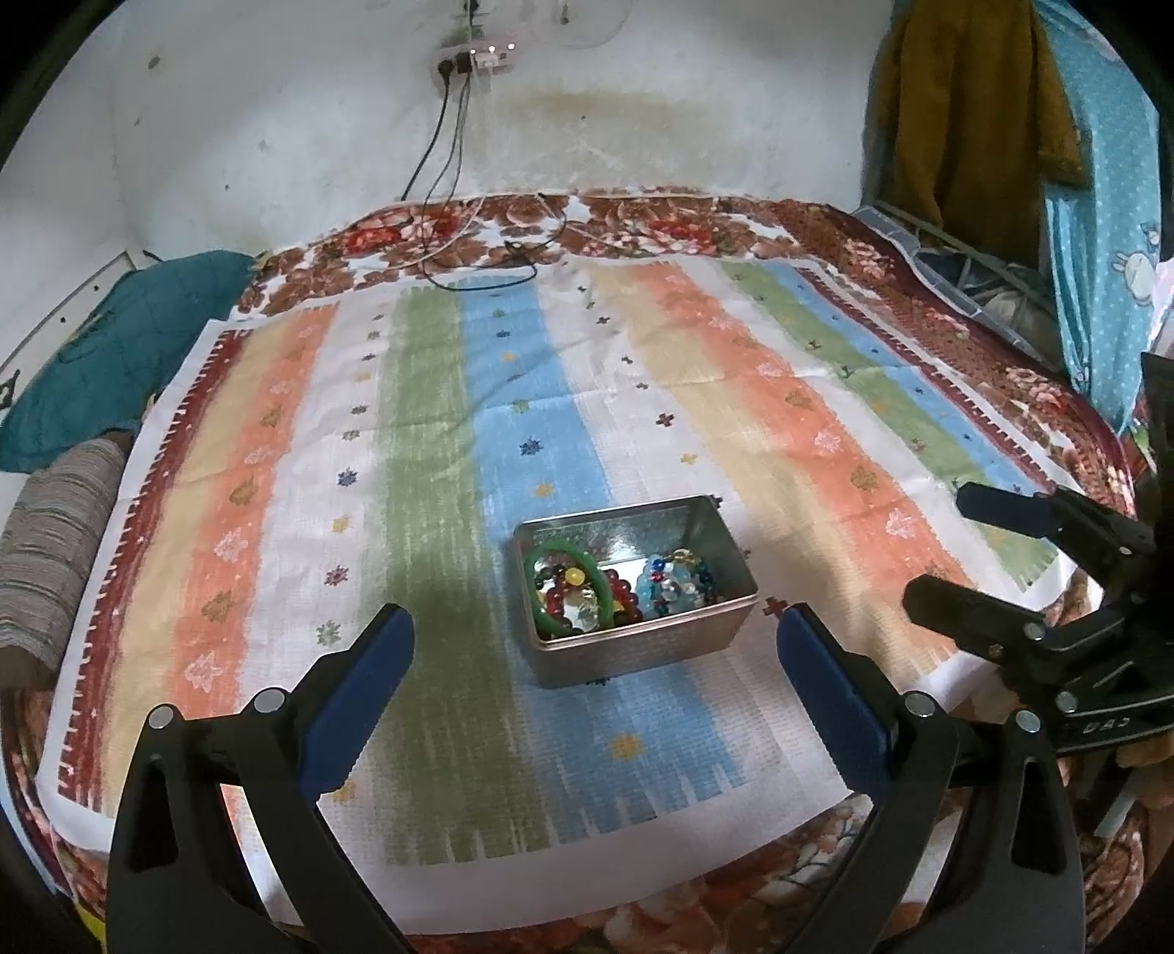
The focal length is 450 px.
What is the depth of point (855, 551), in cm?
36.2
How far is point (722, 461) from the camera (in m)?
0.435
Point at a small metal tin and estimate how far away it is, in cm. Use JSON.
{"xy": [617, 534], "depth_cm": 32.8}
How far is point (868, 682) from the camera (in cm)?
7.3
